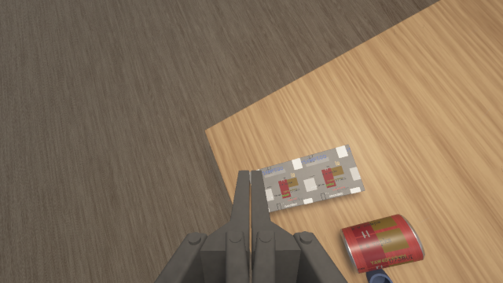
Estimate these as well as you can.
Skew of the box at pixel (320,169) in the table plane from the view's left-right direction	14°
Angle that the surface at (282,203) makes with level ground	0°
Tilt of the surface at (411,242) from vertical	89°
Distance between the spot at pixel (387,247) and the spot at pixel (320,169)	16 centimetres
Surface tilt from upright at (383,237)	63°
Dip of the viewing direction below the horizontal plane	70°
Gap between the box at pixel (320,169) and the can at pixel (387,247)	6 centimetres
